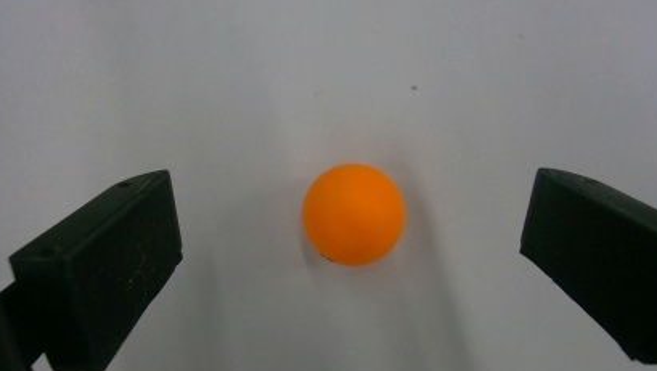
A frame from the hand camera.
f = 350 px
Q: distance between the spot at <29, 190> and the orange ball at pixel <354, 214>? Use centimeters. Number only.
15.8
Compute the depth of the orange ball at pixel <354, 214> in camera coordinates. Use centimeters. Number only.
12.3
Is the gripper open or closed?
Open.
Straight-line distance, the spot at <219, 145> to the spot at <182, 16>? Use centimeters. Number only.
7.2
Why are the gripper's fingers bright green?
They aren't green; they're black.
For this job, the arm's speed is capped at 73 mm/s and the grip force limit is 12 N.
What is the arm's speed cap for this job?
The arm's speed is capped at 73 mm/s.
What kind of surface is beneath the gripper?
A plain, pale grey or white surface.
